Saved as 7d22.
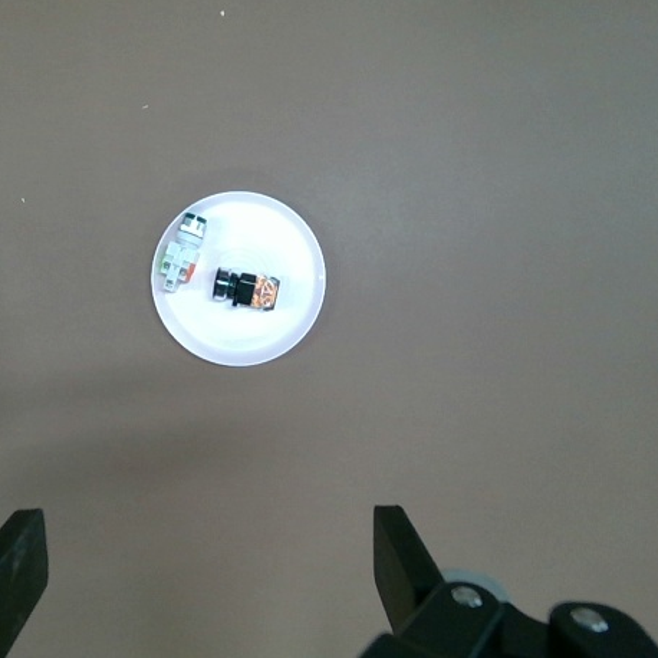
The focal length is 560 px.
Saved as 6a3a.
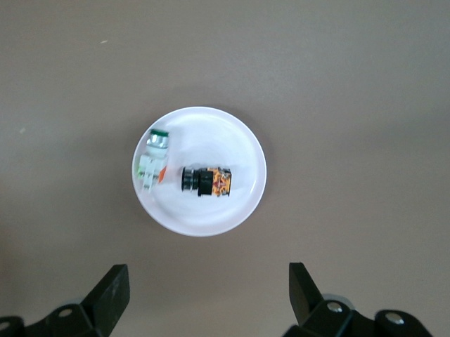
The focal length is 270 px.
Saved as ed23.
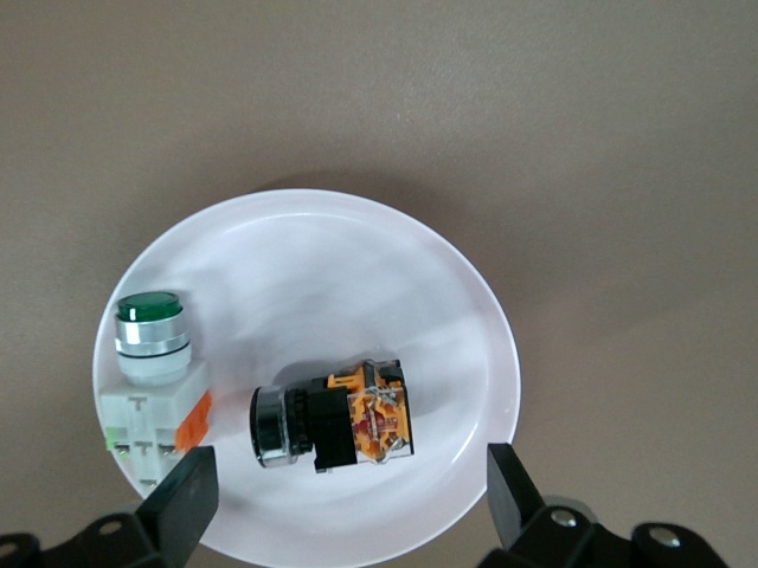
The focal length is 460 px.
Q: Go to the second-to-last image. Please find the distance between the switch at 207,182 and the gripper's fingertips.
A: approx 210 millimetres
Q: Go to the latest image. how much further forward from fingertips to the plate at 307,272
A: Close to 48 millimetres.
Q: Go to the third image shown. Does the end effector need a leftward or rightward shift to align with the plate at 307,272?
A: My answer: left.
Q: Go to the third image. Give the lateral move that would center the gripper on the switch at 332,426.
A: That's 10 millimetres to the left.
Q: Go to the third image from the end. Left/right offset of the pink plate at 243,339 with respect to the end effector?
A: Around 12 millimetres to the right.
